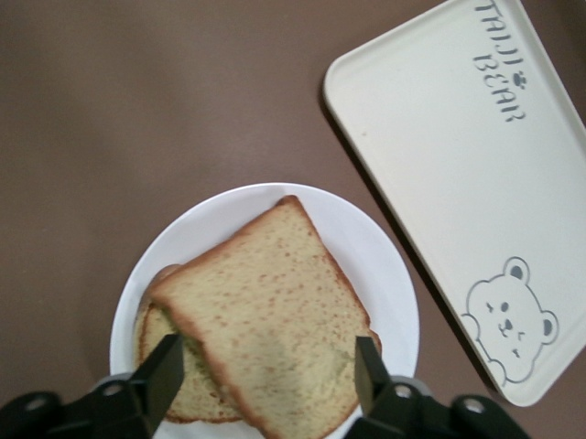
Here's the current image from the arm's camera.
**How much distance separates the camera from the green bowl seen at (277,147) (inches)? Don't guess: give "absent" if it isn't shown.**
absent

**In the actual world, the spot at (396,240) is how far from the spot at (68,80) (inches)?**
11.5

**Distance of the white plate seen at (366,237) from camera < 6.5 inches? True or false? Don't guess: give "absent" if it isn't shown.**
false

